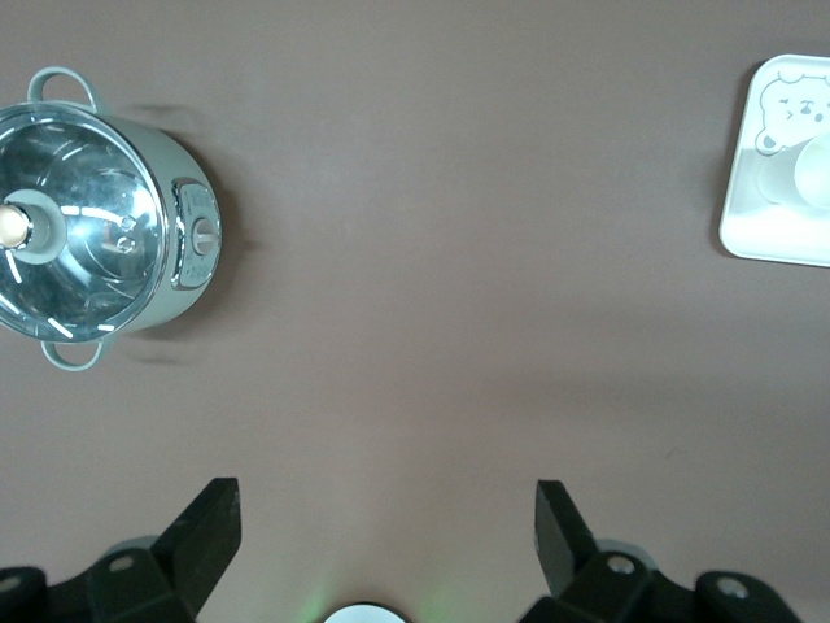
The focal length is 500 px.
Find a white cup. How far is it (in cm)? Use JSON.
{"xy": [794, 178], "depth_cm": 49.7}
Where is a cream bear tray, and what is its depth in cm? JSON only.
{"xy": [787, 100], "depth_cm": 55.8}
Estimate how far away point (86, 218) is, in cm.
57.5
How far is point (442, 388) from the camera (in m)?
0.644
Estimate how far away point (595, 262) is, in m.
0.605
